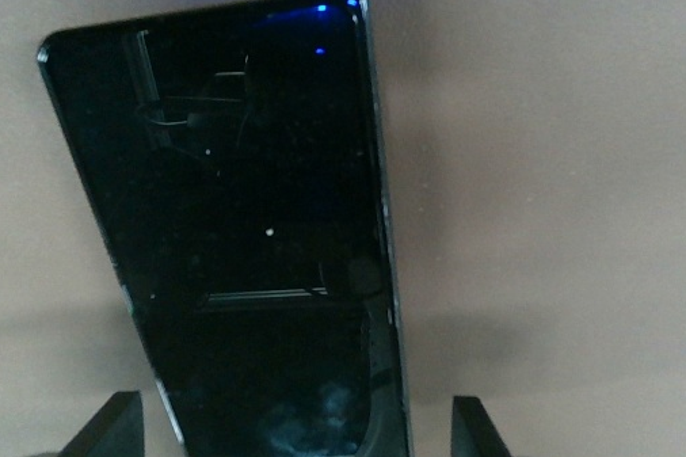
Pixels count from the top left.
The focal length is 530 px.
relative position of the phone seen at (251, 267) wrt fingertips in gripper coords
left by 1.0 cm, up by 5.1 cm, back by 3.2 cm

